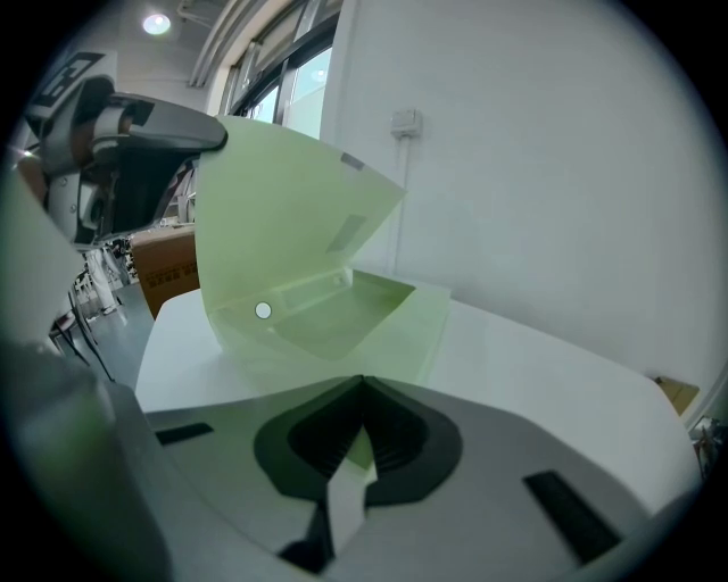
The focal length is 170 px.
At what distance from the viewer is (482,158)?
324 mm

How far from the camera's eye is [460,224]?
41.4 cm

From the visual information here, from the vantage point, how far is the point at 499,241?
367 mm

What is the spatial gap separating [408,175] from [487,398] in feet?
1.83

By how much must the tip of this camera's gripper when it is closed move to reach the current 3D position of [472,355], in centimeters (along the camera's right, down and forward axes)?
(17.0, 4.8, 12.4)

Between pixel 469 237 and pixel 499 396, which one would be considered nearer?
pixel 499 396

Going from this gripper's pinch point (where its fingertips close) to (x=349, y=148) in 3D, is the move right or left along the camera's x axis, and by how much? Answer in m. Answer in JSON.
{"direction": "left", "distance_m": 0.058}

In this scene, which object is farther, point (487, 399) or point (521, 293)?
point (521, 293)

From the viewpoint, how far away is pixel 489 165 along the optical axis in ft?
1.05

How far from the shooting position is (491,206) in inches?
13.89

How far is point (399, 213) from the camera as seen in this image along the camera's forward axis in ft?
1.64

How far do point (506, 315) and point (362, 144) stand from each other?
715mm

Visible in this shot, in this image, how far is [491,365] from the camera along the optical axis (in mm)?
209

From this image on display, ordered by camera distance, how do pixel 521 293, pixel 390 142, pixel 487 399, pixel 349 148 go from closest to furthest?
1. pixel 487 399
2. pixel 521 293
3. pixel 390 142
4. pixel 349 148

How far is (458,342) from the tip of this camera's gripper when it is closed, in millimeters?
225

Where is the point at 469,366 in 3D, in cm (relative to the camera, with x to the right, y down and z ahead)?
(14.5, 11.0, 21.0)

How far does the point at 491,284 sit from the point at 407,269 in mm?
255

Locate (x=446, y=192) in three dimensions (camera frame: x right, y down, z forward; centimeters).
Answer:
(21.8, -26.9, 40.8)

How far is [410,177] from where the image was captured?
0.45 metres

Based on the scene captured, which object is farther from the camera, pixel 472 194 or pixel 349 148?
pixel 349 148

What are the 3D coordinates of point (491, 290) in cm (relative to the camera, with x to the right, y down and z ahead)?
(34.3, 0.1, 40.8)

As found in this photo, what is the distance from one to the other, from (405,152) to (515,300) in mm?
532

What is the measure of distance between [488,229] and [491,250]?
0.06 m

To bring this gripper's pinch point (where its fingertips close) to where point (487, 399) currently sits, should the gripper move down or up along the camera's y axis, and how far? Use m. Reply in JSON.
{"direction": "down", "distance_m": 0.079}

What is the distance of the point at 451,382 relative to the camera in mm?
188

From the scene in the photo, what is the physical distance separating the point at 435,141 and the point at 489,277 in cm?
41.5

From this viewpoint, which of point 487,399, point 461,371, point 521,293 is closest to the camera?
point 487,399
